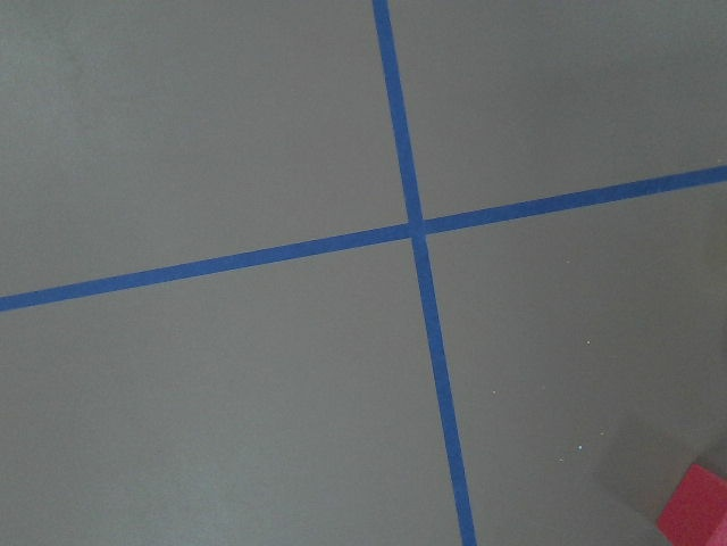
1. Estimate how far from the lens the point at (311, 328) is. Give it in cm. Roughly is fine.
Approximately 36 centimeters
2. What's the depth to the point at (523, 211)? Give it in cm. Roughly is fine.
Approximately 35 centimeters
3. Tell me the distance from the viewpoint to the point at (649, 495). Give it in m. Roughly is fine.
Approximately 0.36 meters
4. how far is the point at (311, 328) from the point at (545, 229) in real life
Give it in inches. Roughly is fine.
Approximately 7 inches
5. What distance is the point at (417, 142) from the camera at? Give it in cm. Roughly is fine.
Approximately 35 centimeters
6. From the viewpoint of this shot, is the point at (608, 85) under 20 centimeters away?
Nope
